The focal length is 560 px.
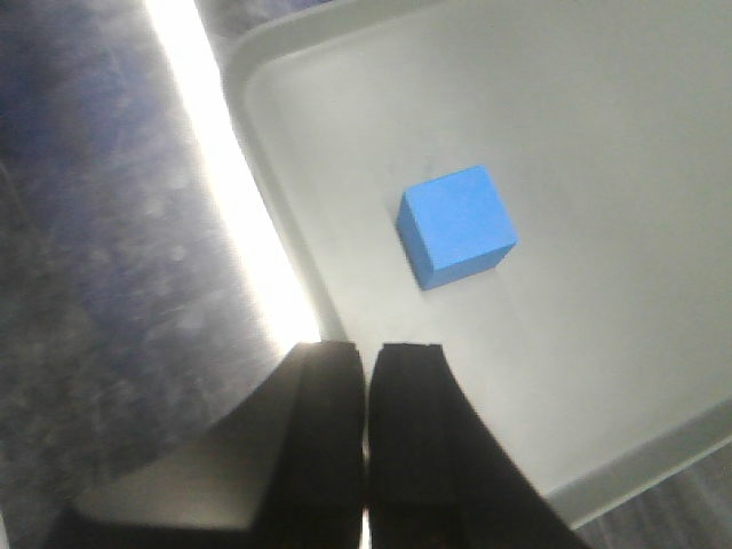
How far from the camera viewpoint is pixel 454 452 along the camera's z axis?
0.081 metres

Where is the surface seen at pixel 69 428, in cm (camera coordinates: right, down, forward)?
(-11.5, 7.3, 23.2)

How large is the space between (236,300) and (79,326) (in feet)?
0.220

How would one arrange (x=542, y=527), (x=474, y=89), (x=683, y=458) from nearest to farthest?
(x=542, y=527) → (x=683, y=458) → (x=474, y=89)

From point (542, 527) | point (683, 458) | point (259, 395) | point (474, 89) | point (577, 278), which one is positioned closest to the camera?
point (542, 527)

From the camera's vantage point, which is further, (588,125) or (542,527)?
(588,125)

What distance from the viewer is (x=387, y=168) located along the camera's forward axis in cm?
27.5

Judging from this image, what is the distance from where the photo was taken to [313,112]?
0.935 feet

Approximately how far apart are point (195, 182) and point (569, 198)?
0.178 m

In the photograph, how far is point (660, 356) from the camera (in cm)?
24.7

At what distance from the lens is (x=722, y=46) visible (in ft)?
0.980

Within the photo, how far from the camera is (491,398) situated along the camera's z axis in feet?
0.784

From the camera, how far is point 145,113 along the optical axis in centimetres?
28.1

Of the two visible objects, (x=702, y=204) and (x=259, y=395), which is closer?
(x=259, y=395)

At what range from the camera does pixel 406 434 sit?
8.5cm

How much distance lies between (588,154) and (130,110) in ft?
0.738

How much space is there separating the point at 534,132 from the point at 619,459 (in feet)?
0.499

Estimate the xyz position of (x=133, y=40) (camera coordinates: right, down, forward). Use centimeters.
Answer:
(-11.3, -10.9, 29.4)

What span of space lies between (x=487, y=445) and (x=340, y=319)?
0.544ft

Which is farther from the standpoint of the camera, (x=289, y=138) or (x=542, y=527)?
(x=289, y=138)

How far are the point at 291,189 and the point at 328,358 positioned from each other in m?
0.168

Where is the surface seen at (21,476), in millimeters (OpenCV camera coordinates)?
(-132, 90, 226)

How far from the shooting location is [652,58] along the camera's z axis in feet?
0.958
